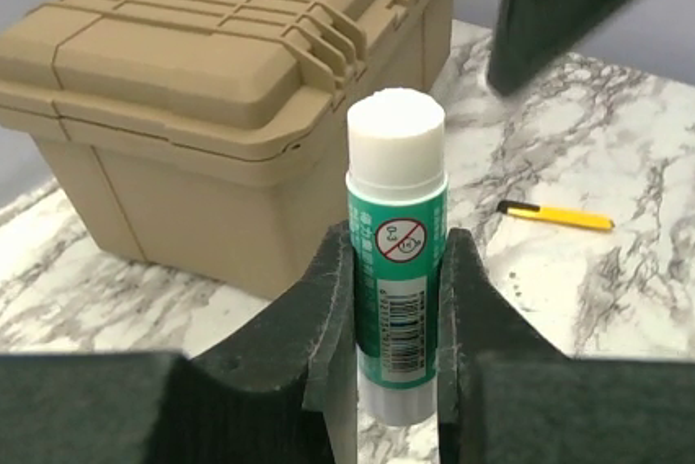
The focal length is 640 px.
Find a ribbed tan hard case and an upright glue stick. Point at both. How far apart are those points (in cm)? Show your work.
Ribbed tan hard case: pixel (219, 74), depth ≈ 37.8 cm
Upright glue stick: pixel (395, 172), depth ≈ 11.2 cm
Difference across the image ≈ 13.3 cm
Depth difference = 37.8 - 11.2 = 26.6 cm
Straight-line distance = √(difference across the image² + depth difference²) = √(13.3² + 26.6²) = 29.7 cm
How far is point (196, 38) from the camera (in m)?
0.411
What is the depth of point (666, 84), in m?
0.766
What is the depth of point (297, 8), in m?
0.434
